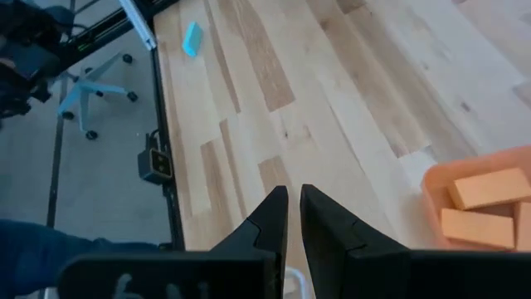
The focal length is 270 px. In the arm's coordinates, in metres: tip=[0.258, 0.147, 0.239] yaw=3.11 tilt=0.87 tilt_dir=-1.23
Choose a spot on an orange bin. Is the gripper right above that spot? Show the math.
Orange bin: at (443, 174)
Where the gripper would land: (361, 248)
Gap right in the image ≈ 0.095 m
Gap up in the image ≈ 0.066 m
Image right, in the arm's axes = (cos(yaw), sin(yaw)) = (cos(3.11), sin(3.11)) = (-1.000, 0.032)
Image up, in the arm's axes = (-sin(yaw), cos(yaw)) = (-0.032, -1.000)
Move = gap right · image right + gap up · image up = 0.095 · (-1.000, 0.032) + 0.066 · (-0.032, -1.000) = (-0.097, -0.063) m
New position = tip + move = (0.258, 0.147) + (-0.097, -0.063) = (0.161, 0.084) m
Length of the move = √((-0.097)² + (-0.063)²) = 0.116 m
Lined up (within 0.02 m)? 0.116 ≥ 0.02, so no
